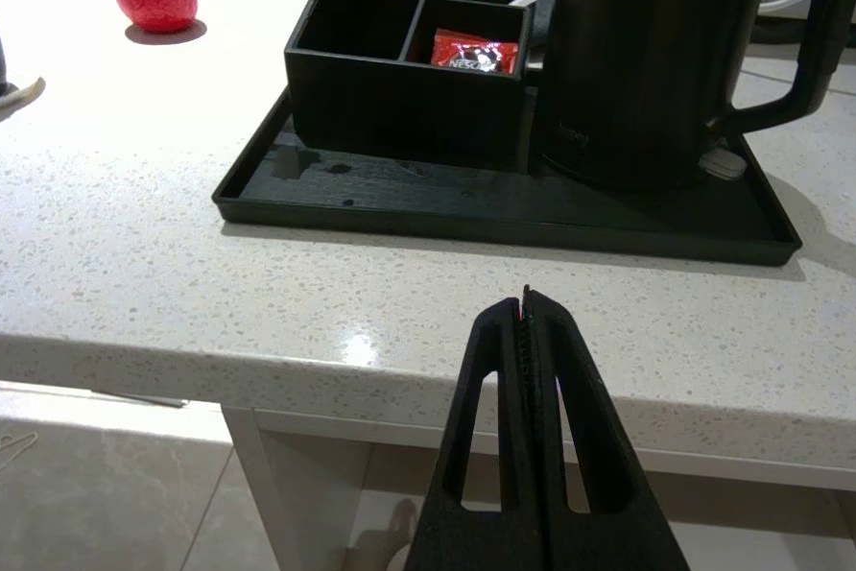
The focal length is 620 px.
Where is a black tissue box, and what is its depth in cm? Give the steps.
Location: (390, 106)
Endpoints: (285, 62), (524, 89)
Size in pixels = √((524 - 285)² + (89 - 62)²) = 241 px
True size ≈ 15.9 cm
Depth = focal length · true size / size in pixels = 620 · 15.9 / 241 = 40.9 cm
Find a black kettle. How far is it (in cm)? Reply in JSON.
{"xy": [646, 48], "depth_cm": 35.6}
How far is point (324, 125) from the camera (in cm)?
42.7
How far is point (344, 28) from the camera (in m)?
0.463
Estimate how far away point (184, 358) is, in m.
0.285
